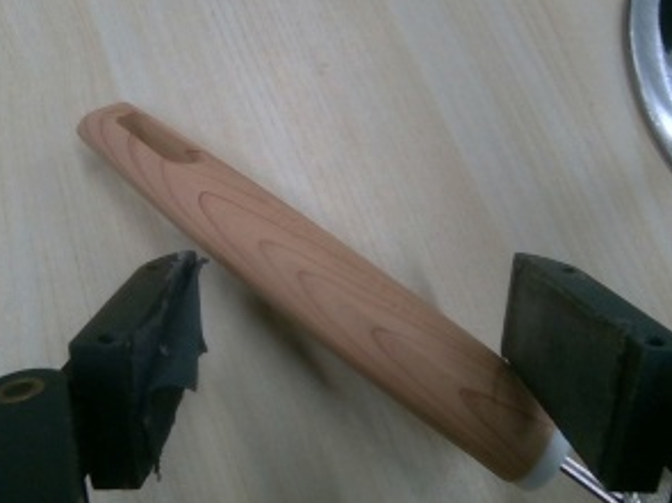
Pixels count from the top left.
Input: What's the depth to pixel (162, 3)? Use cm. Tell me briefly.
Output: Depth: 13.3 cm.
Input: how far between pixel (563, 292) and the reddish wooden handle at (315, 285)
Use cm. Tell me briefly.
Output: About 4.3 cm, straight-line.
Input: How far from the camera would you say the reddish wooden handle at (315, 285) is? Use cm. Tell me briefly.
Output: Somewhere near 9.6 cm.
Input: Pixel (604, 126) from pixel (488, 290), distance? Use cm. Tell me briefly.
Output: Close to 6.4 cm.
